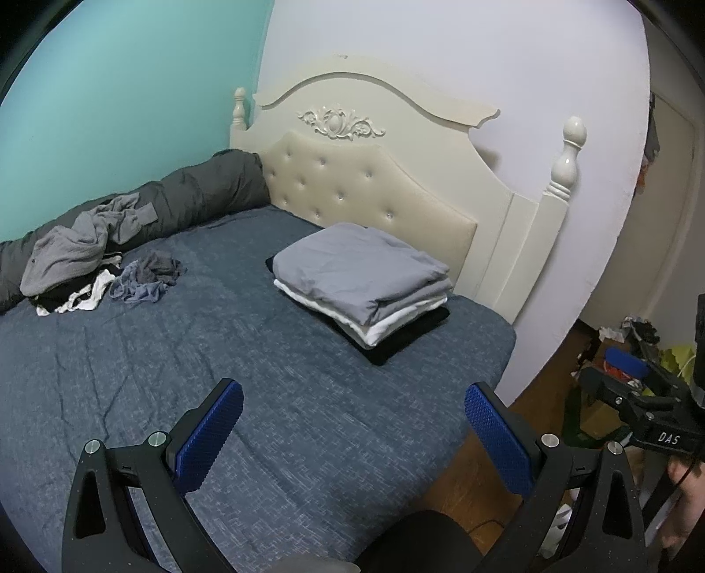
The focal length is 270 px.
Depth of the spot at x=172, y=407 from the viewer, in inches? Roughly 15.0 inches.
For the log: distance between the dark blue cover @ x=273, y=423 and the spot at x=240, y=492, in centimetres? Roughly 13.4 centimetres.
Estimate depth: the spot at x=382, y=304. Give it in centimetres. Roughly 45.6 centimetres.
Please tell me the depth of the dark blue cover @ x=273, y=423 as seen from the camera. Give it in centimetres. Roughly 39.6 centimetres.
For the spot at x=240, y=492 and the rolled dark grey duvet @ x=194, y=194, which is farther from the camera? The rolled dark grey duvet @ x=194, y=194.
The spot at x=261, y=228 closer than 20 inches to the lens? No.
